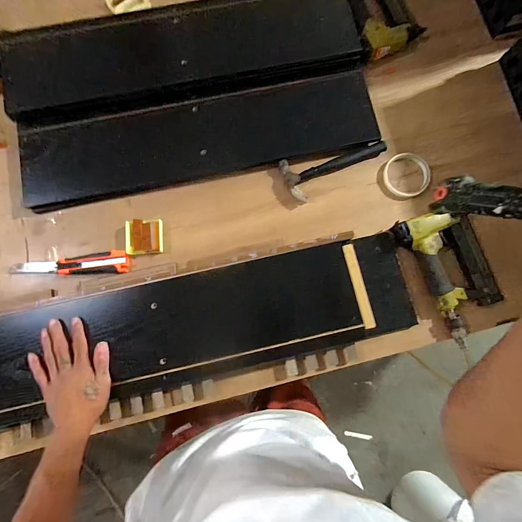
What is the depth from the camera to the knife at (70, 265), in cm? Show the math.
Edges: (10, 268), (131, 264)
Real size parallel to the image plane ≈ 22.5 cm
Size in pixels = √((131 − 10)² + (268 − 264)²) = 121 px
Focal length ≈ 290 px
Depth = focal length × real size ÷ size in pixels = 290 × 22.5 ÷ 121 = 53.9 cm
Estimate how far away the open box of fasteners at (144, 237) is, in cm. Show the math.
Edges: (124, 238), (163, 238)
Real size parallel to the image plane ≈ 7.3 cm
Size in pixels = 163 − 124 = 39 px
Depth = focal length × real size ÷ size in pixels = 290 × 7.3 ÷ 39 = 54.3 cm
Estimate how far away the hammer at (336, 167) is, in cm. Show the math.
Edges: (279, 169), (387, 148)
Real size parallel to the image plane ≈ 21.6 cm
Size in pixels = √((387 − 279)² + (169 − 148)²) = 110 px
Depth = focal length × real size ÷ size in pixels = 290 × 21.6 ÷ 110 = 56.9 cm
